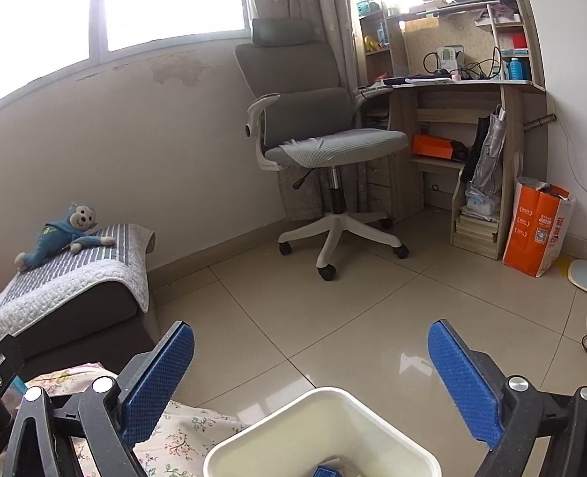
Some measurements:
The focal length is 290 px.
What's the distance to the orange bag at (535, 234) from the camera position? 0.755 metres, roughly.
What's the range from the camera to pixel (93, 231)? Depth: 0.896 metres.
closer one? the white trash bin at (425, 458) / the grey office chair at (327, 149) The white trash bin is the nearer one.
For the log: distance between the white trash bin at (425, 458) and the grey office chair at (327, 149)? Roughly 0.809 metres in a straight line.
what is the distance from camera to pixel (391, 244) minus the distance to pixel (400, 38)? Roughly -0.182 metres.
